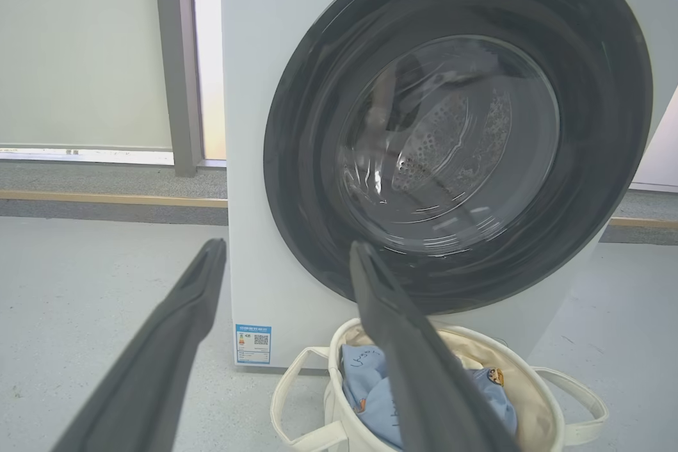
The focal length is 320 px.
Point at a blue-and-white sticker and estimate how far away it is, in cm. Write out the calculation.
Position in the image: (253, 342)
Opposite edges: (236, 344), (270, 345)
Size in the image = √((270 - 236)² + (345 - 344)²) = 34 px
True size ≈ 6.6 cm
Depth = focal length · true size / size in the image = 320 · 6.6 / 34 = 62.1 cm
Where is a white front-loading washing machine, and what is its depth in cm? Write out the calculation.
Position in the image: (443, 113)
Opposite edges: (228, 178), (630, 178)
Size in the image = 630 - 228 = 402 px
True size ≈ 54.0 cm
Depth = focal length · true size / size in the image = 320 · 54.0 / 402 = 43.0 cm
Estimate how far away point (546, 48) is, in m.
0.359
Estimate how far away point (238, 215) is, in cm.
48.4
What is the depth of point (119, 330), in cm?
75.3
